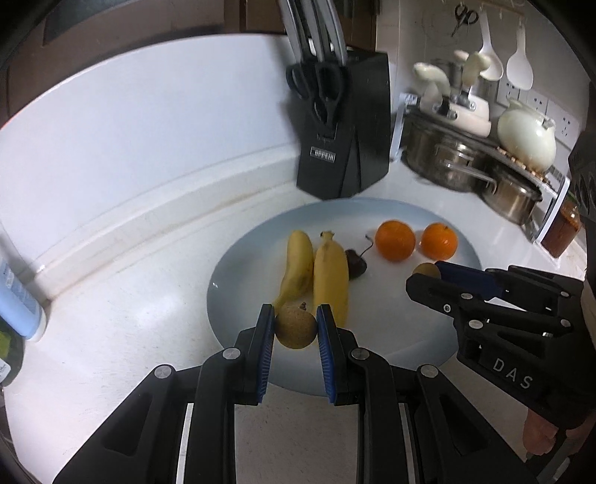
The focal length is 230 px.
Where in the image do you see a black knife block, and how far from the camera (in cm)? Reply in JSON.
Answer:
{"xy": [345, 145], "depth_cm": 27.0}

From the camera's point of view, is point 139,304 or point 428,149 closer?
point 139,304

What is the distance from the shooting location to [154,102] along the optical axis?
183 mm

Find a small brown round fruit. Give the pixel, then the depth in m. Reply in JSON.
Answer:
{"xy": [295, 330], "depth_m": 0.115}

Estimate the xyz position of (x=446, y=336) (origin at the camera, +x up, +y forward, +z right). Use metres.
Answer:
(-0.076, 0.164, 0.138)

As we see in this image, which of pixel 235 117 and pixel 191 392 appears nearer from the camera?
pixel 191 392

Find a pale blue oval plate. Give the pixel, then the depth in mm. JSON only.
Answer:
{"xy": [238, 283], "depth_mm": 208}

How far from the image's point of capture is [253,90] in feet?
0.825

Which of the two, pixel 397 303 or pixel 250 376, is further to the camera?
pixel 397 303

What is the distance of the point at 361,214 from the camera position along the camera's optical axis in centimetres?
28.9

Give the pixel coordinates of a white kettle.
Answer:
(527, 136)

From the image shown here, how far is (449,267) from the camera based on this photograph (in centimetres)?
13.7

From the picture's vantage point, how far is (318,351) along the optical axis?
169mm

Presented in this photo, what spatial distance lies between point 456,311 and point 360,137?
251 millimetres

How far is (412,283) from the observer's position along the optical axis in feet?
0.442

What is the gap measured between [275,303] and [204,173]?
8.18 inches

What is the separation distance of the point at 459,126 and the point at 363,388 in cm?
48.8

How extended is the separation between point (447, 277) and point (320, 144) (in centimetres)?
24.0

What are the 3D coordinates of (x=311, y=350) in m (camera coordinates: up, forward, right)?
(-0.078, 0.169, 0.013)

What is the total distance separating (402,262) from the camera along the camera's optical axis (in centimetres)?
24.0

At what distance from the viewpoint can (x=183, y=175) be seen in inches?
10.55
